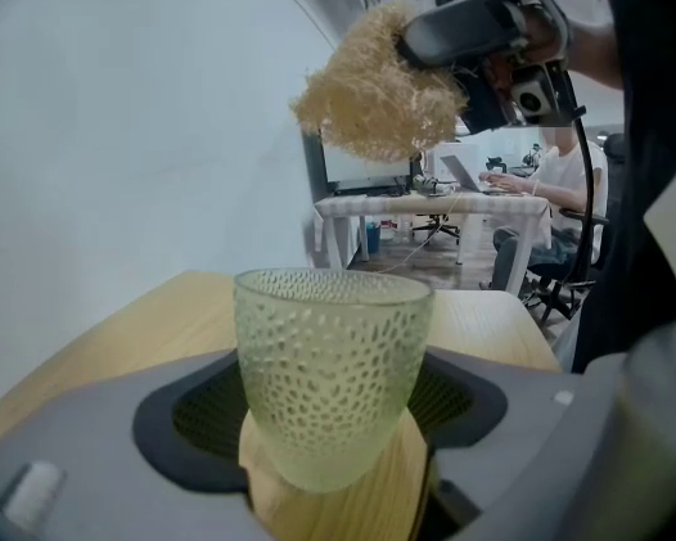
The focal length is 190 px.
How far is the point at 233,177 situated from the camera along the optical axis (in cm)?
48.7

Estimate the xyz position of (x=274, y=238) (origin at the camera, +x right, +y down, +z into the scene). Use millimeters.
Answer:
(-244, -122, 711)

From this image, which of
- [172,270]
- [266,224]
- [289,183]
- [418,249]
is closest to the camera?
[172,270]

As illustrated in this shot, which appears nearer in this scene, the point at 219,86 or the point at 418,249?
the point at 219,86

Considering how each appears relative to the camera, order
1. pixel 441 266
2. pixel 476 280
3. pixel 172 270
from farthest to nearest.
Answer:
1. pixel 441 266
2. pixel 476 280
3. pixel 172 270

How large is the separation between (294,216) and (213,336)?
2.364ft

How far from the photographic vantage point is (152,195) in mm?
282

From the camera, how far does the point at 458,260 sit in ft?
5.51

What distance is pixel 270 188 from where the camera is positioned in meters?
0.66

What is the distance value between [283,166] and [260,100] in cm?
27.3

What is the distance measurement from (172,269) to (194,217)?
5.37 inches

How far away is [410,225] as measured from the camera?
6.828 ft

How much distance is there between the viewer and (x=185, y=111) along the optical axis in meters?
0.30

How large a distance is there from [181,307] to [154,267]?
0.17 meters

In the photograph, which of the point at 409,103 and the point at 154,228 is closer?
the point at 409,103

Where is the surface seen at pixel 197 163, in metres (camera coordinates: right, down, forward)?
(-0.349, -0.262, 0.369)

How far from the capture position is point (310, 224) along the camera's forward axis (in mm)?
988

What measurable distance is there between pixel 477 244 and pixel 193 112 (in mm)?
2540

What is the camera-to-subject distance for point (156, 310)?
0.24 m

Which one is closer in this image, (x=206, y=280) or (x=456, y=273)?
(x=206, y=280)

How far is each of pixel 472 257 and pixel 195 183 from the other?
2.16 meters

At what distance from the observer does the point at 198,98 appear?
1.027ft

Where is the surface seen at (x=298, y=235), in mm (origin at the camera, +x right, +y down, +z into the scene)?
(-184, -163, 887)
